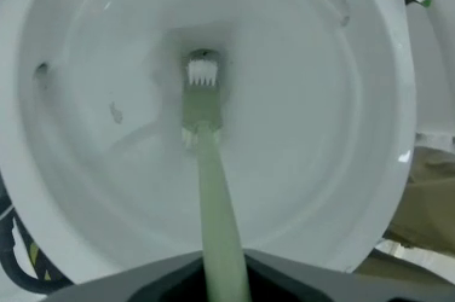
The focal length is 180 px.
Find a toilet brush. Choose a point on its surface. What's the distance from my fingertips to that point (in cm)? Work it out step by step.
Where the fingertips would meet: at (234, 245), depth ~ 11.0 cm
Toilet brush: at (217, 216), depth ~ 10.1 cm
Forward = object depth - fingertip depth = 10.1 - 11.0 = -0.9 cm
Right of the fingertips ~ -1.0 cm
Down from the fingertips ~ -2.2 cm
Distance = sqrt(forward**2 + right**2 + down**2) = sqrt((-0.9)**2 + (-1.0)**2 + (-2.2)**2) = 2.6 cm
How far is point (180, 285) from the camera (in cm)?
6.7
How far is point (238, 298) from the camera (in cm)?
7.2
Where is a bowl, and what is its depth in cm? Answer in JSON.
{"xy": [317, 96], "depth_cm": 18.5}
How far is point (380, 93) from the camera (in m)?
0.133
